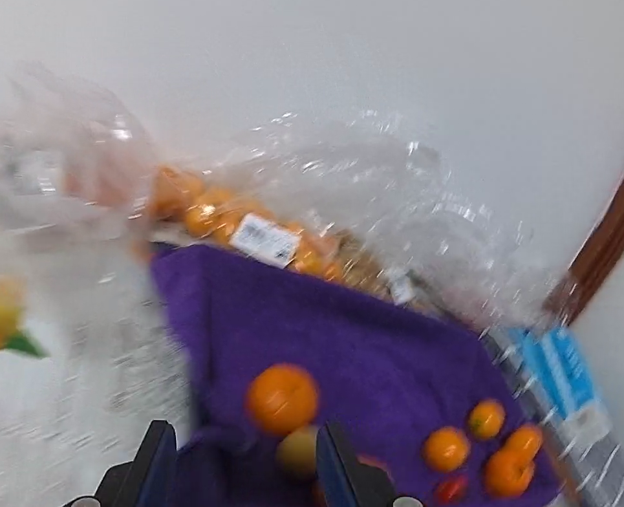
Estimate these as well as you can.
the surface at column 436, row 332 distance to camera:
0.391 m
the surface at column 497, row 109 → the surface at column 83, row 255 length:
0.525 m
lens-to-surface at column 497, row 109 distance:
0.485 m
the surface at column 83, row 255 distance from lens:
0.267 m
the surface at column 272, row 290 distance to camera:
0.311 m
